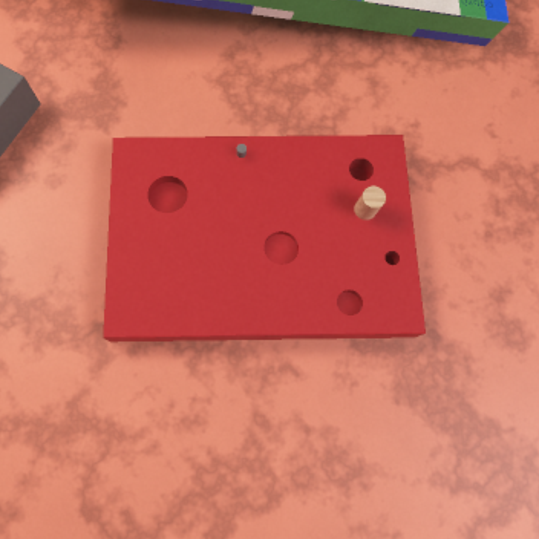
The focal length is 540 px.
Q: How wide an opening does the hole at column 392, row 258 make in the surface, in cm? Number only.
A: 0.8
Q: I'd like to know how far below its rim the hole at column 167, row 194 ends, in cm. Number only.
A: 0.8
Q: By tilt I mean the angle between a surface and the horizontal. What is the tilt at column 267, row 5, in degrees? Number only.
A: 90
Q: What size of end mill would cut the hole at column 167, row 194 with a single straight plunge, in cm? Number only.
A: 2.1
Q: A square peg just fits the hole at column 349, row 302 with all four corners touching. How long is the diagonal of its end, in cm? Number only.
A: 1.3
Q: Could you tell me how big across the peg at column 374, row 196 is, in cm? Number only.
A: 1.1
